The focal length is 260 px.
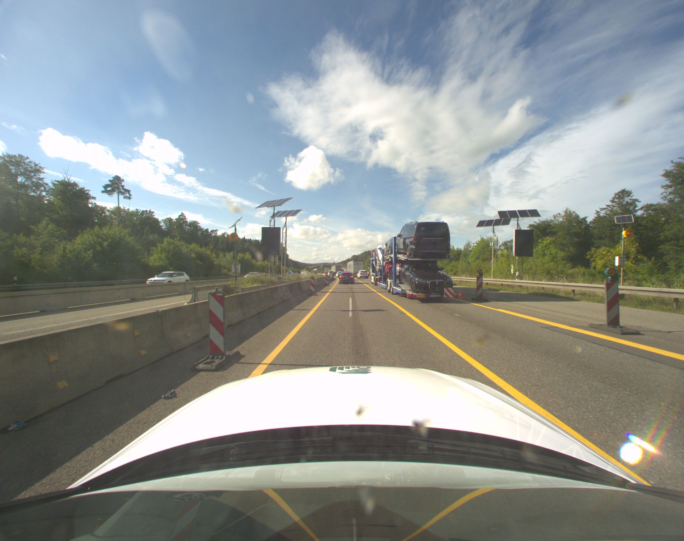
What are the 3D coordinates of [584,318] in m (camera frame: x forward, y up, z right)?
(7.52, -1.45, 7.00)

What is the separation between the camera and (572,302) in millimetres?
11048

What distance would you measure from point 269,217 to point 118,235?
837 inches

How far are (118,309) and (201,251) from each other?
40716mm

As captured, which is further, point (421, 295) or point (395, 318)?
point (421, 295)

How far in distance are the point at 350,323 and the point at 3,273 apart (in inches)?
1196

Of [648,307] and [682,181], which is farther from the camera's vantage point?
[682,181]

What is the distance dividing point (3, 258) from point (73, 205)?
2124 inches

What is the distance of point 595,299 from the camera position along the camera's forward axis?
11290 millimetres

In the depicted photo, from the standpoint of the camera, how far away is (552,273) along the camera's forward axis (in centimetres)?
3119

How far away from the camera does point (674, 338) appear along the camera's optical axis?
17.4 feet

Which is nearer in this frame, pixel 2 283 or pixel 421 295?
pixel 421 295

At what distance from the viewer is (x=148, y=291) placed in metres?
15.0

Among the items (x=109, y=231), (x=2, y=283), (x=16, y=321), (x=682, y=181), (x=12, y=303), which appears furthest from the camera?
(x=682, y=181)

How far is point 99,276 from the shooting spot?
90.9 feet

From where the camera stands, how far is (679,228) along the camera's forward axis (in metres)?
48.5

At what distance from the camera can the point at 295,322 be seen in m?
7.72

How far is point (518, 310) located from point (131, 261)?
38.0m

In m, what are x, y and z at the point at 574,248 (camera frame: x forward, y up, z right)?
(74.36, 5.94, 66.22)

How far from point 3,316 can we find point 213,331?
10537 mm

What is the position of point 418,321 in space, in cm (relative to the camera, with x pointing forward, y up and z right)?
(753, -153, 212)

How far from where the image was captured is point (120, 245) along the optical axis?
29.5m

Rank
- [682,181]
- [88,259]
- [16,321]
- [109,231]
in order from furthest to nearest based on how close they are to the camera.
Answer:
[682,181] → [109,231] → [88,259] → [16,321]
